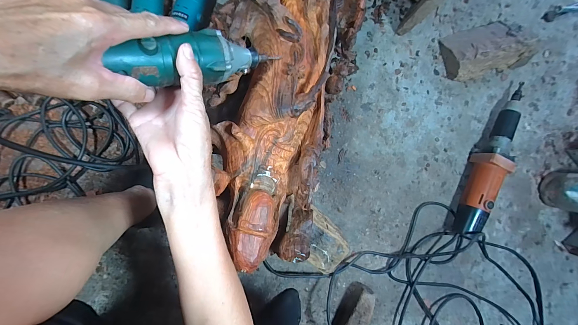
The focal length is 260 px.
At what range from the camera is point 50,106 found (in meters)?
0.487

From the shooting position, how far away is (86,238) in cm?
25.7

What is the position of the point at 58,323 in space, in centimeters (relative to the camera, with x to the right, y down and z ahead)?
(-20.1, 14.0, 22.3)

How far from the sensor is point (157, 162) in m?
0.251

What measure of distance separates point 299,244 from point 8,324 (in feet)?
0.898

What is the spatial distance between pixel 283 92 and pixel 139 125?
0.171 m

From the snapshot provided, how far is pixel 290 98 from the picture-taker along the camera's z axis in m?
0.330

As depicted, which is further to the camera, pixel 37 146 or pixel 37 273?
pixel 37 146

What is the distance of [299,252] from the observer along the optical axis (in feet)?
1.174

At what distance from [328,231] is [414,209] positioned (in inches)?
10.46

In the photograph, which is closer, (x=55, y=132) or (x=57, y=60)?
(x=57, y=60)

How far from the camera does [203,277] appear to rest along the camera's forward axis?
0.907 feet

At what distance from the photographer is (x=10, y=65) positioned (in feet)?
0.536

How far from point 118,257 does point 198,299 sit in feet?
1.123

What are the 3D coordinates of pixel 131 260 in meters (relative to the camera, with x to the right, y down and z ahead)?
(-0.316, 0.195, 0.513)

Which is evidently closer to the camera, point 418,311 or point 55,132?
point 55,132

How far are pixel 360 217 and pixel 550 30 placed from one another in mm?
695

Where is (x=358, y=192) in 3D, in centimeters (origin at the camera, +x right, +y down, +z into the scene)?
(16.1, 6.9, 58.9)

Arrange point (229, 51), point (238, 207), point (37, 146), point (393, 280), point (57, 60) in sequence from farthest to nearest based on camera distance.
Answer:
point (393, 280)
point (37, 146)
point (238, 207)
point (229, 51)
point (57, 60)

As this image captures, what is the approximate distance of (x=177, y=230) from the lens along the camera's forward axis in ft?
0.876

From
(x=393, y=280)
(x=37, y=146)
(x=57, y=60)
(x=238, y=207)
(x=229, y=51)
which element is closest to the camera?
(x=57, y=60)

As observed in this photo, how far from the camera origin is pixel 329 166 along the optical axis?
578 mm

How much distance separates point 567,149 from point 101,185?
3.645 ft
